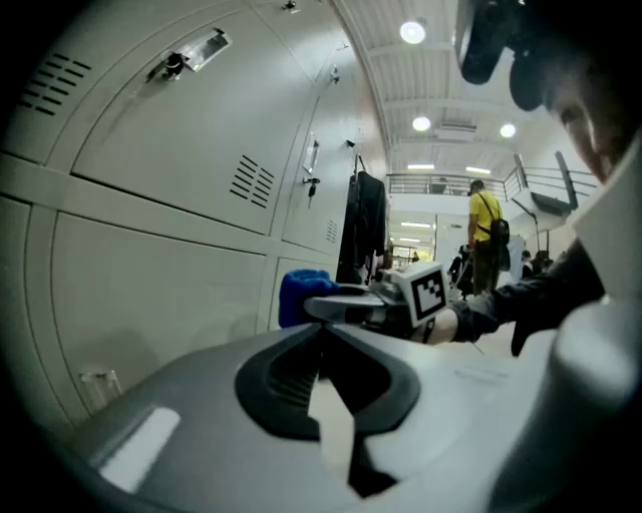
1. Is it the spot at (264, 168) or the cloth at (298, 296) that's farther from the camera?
The spot at (264, 168), by depth.
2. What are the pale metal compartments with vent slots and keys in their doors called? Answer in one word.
Lockers
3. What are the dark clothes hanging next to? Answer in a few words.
The row of lockers
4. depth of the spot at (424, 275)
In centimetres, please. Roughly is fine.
17 cm.
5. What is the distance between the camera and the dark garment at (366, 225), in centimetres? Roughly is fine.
The depth is 104 cm.
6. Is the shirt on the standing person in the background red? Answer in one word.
Yellow
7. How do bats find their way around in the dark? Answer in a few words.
Mostly by echolocation
